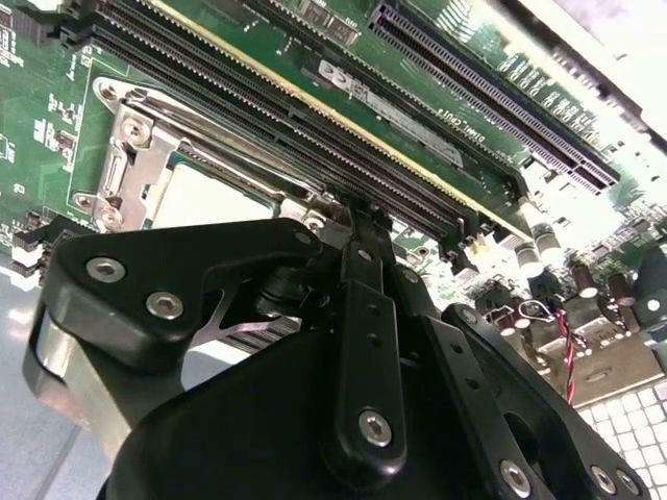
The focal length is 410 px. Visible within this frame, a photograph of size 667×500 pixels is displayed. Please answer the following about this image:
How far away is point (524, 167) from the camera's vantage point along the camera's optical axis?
0.134 metres

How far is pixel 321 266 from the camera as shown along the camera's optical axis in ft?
0.370

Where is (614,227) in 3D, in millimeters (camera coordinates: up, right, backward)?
(7, 103, -149)

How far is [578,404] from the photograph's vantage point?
0.167 m

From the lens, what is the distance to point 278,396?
0.228 feet

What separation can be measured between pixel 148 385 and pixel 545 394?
0.278ft

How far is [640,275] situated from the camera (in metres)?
0.160

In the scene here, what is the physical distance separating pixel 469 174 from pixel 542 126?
2.4 centimetres

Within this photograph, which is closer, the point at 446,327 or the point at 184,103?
the point at 446,327

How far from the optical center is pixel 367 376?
7.3 centimetres

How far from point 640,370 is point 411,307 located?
11.0 centimetres

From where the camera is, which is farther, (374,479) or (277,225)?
(277,225)

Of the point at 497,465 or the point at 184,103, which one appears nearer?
the point at 497,465

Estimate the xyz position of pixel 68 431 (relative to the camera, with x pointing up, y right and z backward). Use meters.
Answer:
(-0.079, -0.113, -0.174)

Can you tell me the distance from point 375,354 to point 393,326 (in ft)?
0.042

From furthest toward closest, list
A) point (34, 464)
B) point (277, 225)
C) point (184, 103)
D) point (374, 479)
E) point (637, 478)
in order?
point (34, 464)
point (184, 103)
point (277, 225)
point (637, 478)
point (374, 479)

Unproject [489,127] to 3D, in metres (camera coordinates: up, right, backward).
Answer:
(0.037, 0.049, -0.127)

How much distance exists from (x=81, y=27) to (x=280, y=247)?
81 millimetres

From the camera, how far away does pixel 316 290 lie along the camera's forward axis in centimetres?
11.2

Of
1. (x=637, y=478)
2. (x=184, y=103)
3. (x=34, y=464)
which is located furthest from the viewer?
(x=34, y=464)

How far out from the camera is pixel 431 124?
12.3cm

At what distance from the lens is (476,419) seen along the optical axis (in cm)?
7.2

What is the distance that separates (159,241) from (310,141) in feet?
0.216
